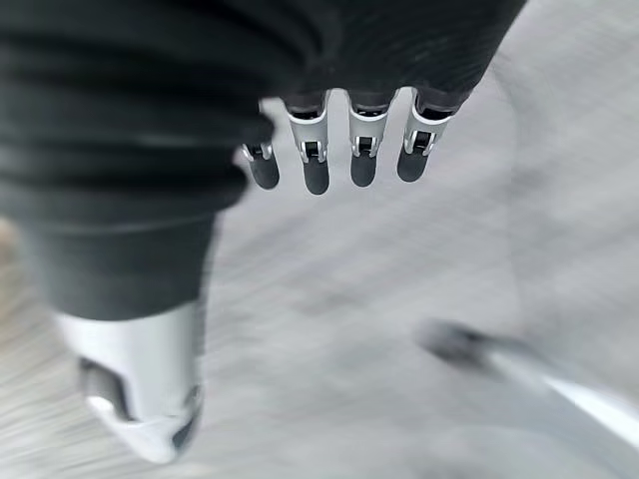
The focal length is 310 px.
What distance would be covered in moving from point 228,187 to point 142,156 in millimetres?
15

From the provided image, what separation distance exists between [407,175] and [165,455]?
0.667 ft

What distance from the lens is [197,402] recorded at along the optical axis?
139mm

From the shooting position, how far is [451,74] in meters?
0.080

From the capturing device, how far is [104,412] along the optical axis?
0.314ft

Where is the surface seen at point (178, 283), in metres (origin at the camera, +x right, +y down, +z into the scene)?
(-0.027, 0.006, 0.068)

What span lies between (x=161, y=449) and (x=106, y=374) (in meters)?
0.064

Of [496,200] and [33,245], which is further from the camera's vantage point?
[496,200]

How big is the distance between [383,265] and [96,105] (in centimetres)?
61.8

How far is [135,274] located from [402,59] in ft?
0.232

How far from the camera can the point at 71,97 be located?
42 millimetres

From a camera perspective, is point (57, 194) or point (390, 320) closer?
point (57, 194)

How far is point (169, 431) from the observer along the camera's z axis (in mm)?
109

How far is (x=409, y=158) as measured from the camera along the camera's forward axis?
7.26 inches

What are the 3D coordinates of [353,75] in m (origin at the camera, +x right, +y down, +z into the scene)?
(0.011, -0.040, 0.070)

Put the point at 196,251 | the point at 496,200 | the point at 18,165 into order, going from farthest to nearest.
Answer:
the point at 496,200 > the point at 196,251 > the point at 18,165

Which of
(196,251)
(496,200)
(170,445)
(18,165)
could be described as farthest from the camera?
(496,200)

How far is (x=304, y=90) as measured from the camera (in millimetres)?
70

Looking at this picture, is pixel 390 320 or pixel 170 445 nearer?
pixel 170 445

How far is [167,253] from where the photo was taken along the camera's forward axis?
6.1 cm

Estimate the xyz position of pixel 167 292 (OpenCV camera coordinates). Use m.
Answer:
(-0.030, 0.008, 0.068)

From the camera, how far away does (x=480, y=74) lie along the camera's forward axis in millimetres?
103
